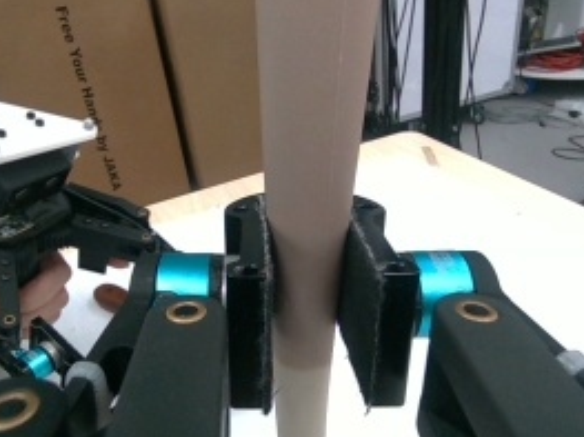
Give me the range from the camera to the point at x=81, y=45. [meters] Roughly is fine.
1.65m
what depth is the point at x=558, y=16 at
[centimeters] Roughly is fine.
277cm
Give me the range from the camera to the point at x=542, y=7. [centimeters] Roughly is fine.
282cm
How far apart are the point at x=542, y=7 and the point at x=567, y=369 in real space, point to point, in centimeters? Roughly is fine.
331cm
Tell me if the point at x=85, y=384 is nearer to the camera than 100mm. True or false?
True
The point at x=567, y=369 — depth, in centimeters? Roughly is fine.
7cm
